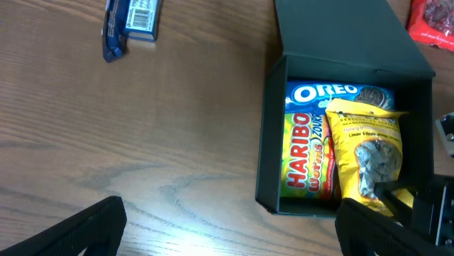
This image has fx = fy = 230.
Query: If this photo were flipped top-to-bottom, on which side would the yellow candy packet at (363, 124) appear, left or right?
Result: right
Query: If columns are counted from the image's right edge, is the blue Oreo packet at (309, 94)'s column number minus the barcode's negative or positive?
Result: negative
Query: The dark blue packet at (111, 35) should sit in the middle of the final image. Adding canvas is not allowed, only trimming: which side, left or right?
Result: right
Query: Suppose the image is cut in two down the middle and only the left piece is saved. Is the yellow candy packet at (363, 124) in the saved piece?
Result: no
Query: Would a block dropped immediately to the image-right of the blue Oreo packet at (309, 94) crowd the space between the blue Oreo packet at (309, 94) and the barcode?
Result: no
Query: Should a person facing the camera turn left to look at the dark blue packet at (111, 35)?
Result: no
